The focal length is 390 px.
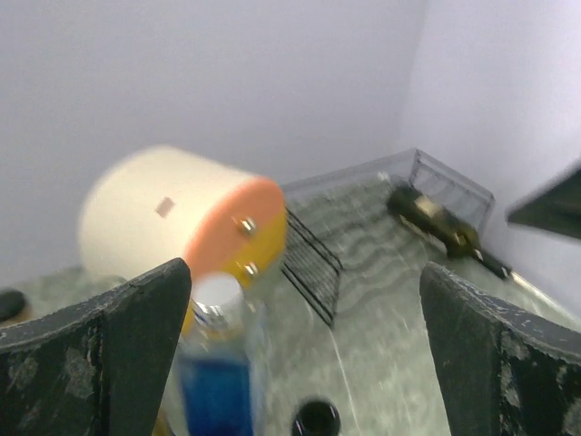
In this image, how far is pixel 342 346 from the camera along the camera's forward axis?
23.58 inches

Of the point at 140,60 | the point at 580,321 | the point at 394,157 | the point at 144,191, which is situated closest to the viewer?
the point at 144,191

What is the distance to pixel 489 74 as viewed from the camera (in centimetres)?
73.8

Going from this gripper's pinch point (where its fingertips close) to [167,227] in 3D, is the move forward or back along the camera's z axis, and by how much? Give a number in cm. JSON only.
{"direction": "forward", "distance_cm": 29.3}

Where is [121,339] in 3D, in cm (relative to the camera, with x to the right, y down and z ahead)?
(-4.2, 3.0, 9.9)

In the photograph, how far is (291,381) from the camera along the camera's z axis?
21.67 inches

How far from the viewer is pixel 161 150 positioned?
546 mm

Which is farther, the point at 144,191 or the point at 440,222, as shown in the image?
the point at 440,222

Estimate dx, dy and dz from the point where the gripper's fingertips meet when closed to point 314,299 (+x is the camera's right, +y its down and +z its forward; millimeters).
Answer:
(37, 120, 519)

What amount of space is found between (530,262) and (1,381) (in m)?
0.888

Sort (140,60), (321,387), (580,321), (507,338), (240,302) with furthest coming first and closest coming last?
(580,321) → (140,60) → (321,387) → (240,302) → (507,338)

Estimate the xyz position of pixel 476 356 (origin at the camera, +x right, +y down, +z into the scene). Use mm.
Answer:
(45, 34, 92)

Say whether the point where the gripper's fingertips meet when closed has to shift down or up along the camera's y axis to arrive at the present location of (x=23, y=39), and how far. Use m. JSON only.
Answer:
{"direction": "up", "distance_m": 0.243}

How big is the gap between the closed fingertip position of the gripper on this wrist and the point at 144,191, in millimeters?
375

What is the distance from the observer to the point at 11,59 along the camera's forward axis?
523mm

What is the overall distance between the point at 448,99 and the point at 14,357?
0.905 metres

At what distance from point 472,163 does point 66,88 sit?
2.475 feet

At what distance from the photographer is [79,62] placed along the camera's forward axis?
0.561 metres

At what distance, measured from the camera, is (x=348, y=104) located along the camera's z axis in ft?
2.771

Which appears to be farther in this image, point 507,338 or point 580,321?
point 580,321

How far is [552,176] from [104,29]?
77.2 centimetres

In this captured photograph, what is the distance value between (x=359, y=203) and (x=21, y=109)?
25.11 inches

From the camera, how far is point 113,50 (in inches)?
22.53

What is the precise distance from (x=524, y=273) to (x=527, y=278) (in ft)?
0.038

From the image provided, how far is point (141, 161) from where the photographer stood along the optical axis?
515 millimetres

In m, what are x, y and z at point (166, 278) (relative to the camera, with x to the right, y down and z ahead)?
(-0.039, 0.019, 0.128)
